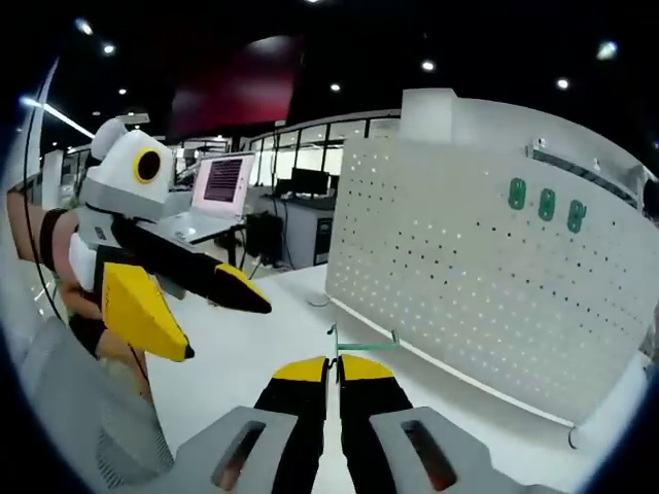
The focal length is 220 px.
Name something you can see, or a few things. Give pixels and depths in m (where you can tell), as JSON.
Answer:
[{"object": "pegboard", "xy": [462, 278], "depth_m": 0.293}, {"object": "green hook assembly", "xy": [362, 346]}, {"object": "lit laptop screen", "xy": [227, 180], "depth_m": 0.682}]

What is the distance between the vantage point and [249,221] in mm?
2588

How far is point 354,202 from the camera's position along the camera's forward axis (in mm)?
431

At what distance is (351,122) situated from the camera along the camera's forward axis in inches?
146.89

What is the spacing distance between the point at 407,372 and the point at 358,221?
0.982ft

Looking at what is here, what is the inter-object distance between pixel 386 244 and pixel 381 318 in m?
0.150

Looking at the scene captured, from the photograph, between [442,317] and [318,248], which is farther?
[318,248]

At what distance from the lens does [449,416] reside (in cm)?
22.1

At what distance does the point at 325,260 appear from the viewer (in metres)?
2.489

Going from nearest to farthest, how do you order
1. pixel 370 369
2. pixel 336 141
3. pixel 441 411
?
1. pixel 370 369
2. pixel 441 411
3. pixel 336 141

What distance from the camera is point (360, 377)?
0.082m

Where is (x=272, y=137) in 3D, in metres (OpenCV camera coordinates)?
(-1.793, -3.451, 5.574)

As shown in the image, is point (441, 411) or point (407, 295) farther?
point (407, 295)

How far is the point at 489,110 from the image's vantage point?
172.4cm

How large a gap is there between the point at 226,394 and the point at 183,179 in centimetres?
497.1

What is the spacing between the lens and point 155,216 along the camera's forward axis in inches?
5.41

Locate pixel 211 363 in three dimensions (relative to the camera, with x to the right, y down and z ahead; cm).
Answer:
(-19.1, 17.2, 27.2)

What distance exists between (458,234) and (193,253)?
333 millimetres
